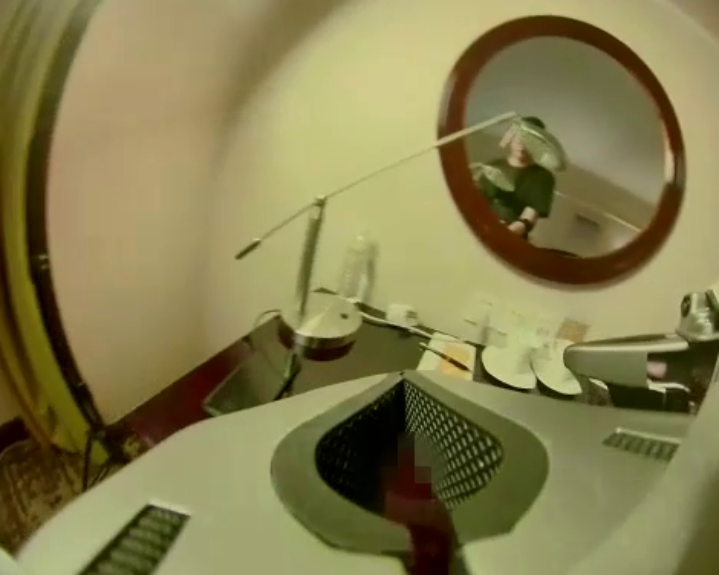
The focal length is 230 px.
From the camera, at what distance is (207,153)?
2.286 ft

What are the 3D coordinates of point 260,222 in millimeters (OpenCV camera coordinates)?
(-334, -208, 738)

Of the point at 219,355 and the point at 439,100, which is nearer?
the point at 219,355

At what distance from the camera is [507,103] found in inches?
15.43

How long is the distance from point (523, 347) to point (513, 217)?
0.32 meters

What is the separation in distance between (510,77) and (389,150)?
393 mm

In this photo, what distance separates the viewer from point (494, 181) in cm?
46.4

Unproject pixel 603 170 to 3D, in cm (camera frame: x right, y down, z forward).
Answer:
(62.6, -28.9, 34.5)

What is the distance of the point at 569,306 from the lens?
1.611 feet

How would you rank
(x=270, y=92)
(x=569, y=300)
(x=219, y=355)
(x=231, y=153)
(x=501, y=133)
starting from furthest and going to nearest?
1. (x=231, y=153)
2. (x=270, y=92)
3. (x=569, y=300)
4. (x=501, y=133)
5. (x=219, y=355)

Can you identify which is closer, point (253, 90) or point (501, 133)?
point (501, 133)

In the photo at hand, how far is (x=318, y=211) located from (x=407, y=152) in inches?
12.02

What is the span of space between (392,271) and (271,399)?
1.428 feet

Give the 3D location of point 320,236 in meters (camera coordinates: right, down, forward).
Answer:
(-0.118, -0.150, 0.678)

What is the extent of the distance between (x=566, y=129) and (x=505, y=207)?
0.28m

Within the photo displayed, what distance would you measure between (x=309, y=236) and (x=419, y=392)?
39.1 cm

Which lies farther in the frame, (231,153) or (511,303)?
(231,153)

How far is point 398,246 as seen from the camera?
0.61m

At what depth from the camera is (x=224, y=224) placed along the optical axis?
0.80m

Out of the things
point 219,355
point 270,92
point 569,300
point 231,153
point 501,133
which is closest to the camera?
point 219,355

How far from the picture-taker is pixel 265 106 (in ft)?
2.04

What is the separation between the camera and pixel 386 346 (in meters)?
0.52

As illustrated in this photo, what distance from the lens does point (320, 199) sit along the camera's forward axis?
41.1 centimetres
